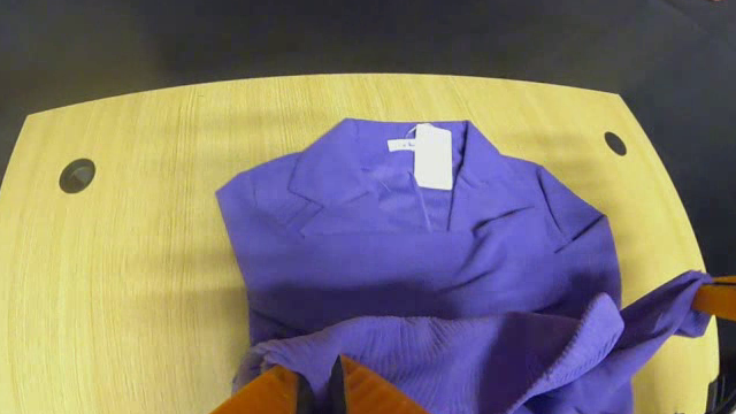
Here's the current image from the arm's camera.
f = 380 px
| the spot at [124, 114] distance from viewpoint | 439 mm |
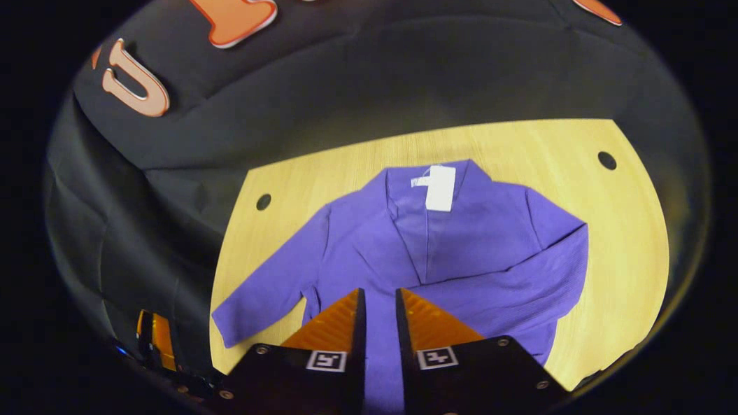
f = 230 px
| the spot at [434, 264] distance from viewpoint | 321 mm |
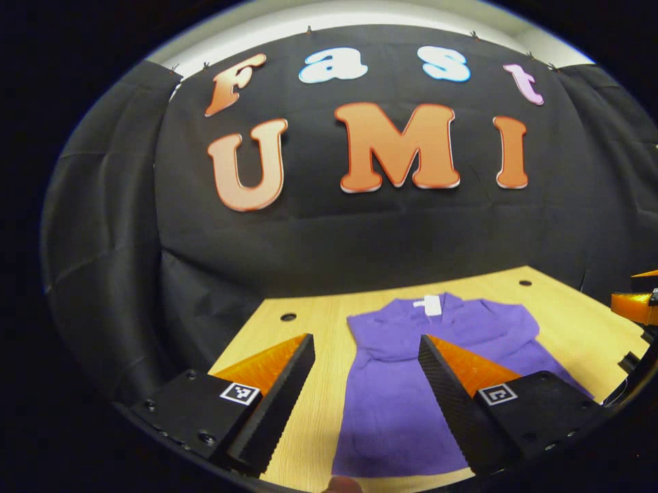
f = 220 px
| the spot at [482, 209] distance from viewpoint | 617 mm |
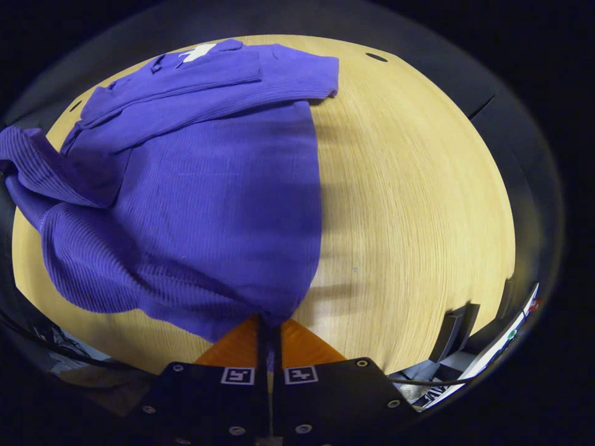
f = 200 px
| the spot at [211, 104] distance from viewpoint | 154 mm |
